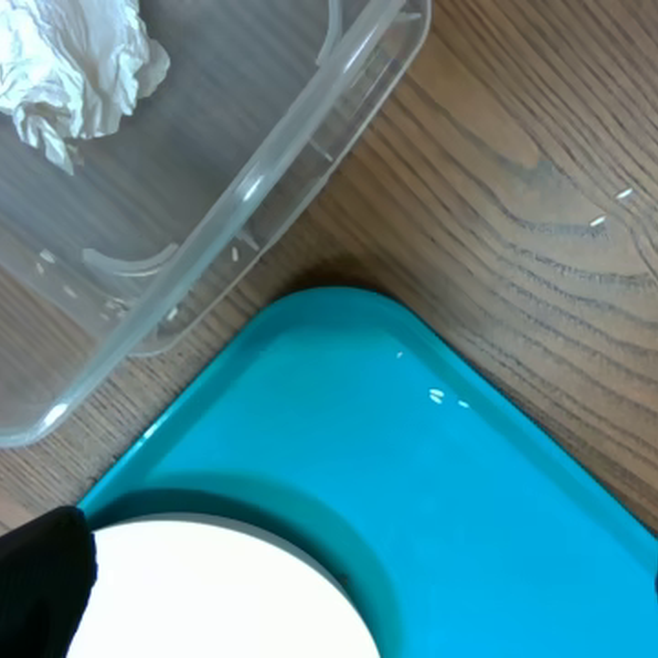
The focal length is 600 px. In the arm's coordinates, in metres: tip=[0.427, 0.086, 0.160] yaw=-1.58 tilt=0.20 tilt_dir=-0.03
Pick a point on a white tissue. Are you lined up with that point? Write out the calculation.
White tissue: at (61, 63)
Where the gripper would land: (377, 314)
Gap right in the image ≈ -0.101 m
Gap up in the image ≈ 0.091 m
Image right, in the arm's axes = (cos(yaw), sin(yaw)) = (cos(-1.58), sin(-1.58)) = (-0.009, -1.000)
Image up, in the arm's axes = (-sin(yaw), cos(yaw)) = (1.000, -0.009)
Move = gap right × image right + gap up × image up = -0.101 × (-0.009, -1.000) + 0.091 × (1.000, -0.009) = (0.092, 0.100) m
Goal = tip + move = (0.427, 0.086) + (0.092, 0.100) = (0.519, 0.186) m
Length of the move = √(0.092² + 0.100²) = 0.136 m
Lined up (within 0.02 m)? 0.136 ≥ 0.02, so no
